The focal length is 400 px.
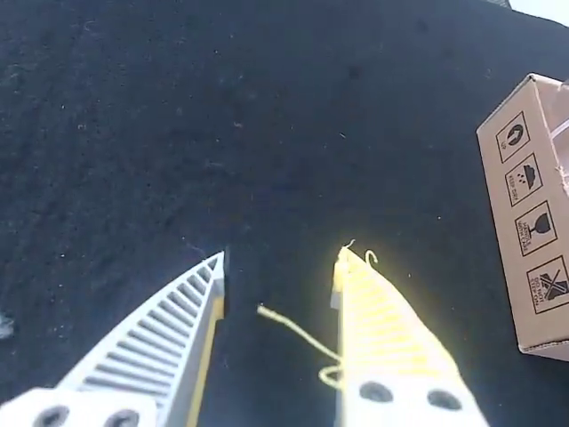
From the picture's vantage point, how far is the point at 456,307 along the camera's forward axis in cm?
21.3

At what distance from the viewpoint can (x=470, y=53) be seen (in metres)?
0.333

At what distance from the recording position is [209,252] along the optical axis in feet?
0.650

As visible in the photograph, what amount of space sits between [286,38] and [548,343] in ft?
0.807

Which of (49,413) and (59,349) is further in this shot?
(59,349)

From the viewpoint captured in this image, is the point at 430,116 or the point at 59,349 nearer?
the point at 59,349

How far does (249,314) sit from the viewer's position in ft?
0.616

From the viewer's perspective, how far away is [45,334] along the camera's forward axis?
0.165 metres

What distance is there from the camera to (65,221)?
19.0 centimetres

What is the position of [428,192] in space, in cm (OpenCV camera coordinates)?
(9.4, -0.9, 24.8)

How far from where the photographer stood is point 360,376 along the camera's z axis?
79 mm

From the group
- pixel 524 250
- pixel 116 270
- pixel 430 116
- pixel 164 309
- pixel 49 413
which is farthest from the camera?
pixel 430 116

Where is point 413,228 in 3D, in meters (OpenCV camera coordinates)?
(0.080, 0.012, 0.232)

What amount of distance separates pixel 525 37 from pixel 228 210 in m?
0.329

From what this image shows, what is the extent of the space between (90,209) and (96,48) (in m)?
0.115

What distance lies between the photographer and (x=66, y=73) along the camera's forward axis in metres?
0.236

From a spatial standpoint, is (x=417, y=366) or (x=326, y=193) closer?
(x=417, y=366)

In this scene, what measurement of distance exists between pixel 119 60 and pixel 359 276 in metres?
0.208

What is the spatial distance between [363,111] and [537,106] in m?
0.100

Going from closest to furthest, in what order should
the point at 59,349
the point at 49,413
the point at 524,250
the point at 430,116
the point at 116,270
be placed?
the point at 49,413 < the point at 59,349 < the point at 116,270 < the point at 524,250 < the point at 430,116

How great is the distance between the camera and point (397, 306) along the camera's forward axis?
105 mm

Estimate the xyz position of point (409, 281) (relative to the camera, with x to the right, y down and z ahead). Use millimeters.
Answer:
(71, 39, 214)

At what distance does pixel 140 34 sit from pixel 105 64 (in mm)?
36
